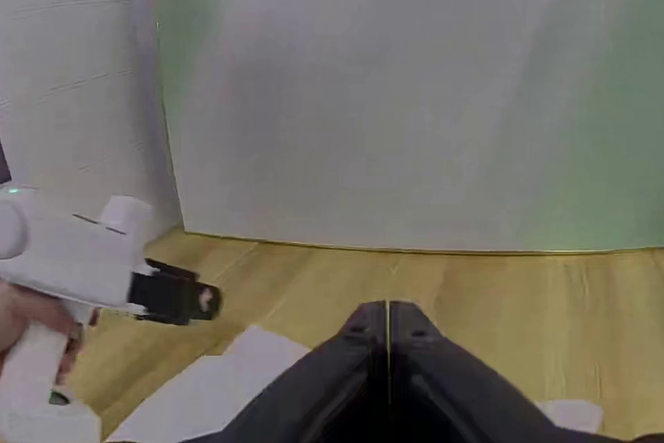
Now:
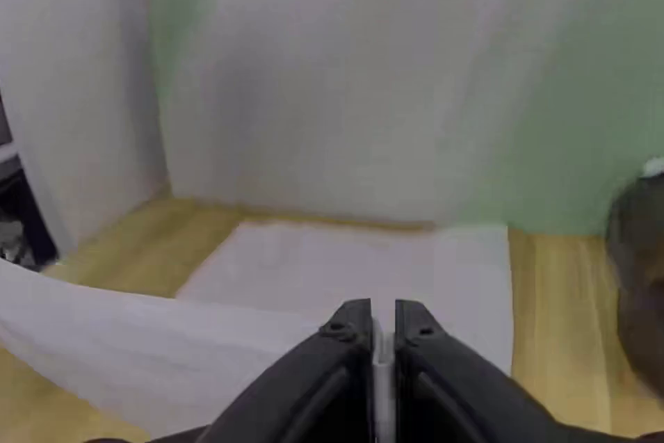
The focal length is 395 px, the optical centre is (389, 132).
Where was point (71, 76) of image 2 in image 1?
[70, 94]
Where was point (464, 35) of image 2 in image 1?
[515, 24]
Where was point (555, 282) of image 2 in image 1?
[642, 302]
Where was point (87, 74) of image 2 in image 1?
[88, 92]
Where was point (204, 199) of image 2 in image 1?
[221, 229]
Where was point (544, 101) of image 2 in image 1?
[611, 94]
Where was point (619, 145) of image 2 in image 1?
out of view
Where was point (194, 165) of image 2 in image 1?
[209, 192]
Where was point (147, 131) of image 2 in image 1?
[156, 156]
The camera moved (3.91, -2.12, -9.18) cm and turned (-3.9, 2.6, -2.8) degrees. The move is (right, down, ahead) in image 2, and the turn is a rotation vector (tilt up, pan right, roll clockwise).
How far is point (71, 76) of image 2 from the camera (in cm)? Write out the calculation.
Match in image 1: (70, 94)
Lens distortion: too large to triangulate
Estimated depth ≈ 62.0 cm
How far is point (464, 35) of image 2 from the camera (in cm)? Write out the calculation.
Match in image 1: (515, 24)
Lens distortion: too large to triangulate
Estimated depth ≈ 58.6 cm
